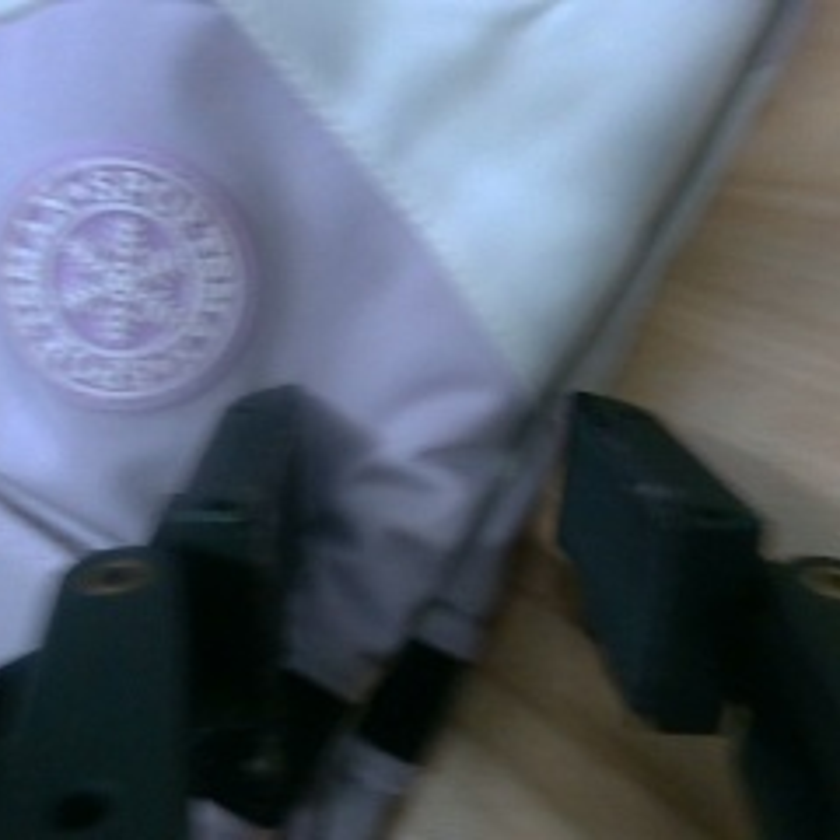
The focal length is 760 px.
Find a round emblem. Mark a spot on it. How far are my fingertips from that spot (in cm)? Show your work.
Where the fingertips would meet: pixel (415, 477), depth ~ 11.2 cm
Round emblem: pixel (124, 253), depth ~ 9.6 cm
Ahead = object depth - fingertip depth = 9.6 - 11.2 = -1.6 cm
Right of the fingertips ~ -3.8 cm
Down from the fingertips ~ -3.0 cm
Total distance = sqrt(ahead**2 + right**2 + down**2) = sqrt((-1.6)**2 + (-3.8)**2 + (-3.0)**2) = 5.1 cm
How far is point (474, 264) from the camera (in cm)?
9.8
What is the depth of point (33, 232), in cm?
9.7
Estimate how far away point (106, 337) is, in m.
0.098
